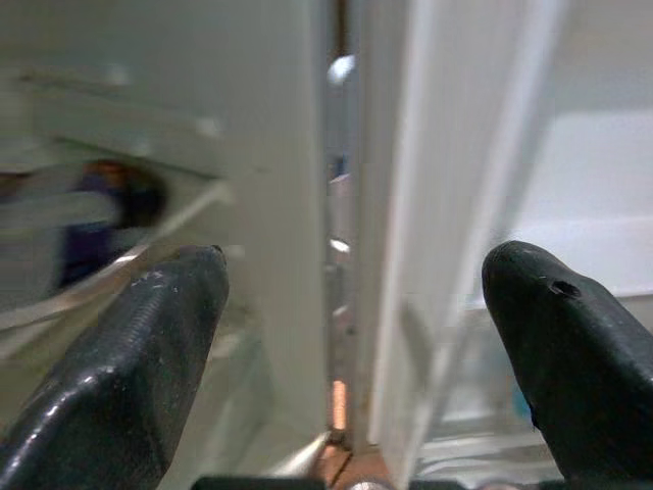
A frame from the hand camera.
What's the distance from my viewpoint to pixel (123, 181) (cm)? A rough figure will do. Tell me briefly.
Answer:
The estimated depth of pixel (123, 181) from the camera is 30 cm.
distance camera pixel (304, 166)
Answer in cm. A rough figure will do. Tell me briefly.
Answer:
The camera sees pixel (304, 166) at a depth of 32 cm.
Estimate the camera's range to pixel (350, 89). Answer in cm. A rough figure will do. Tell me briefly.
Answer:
The distance between the lens and pixel (350, 89) is 26 cm.
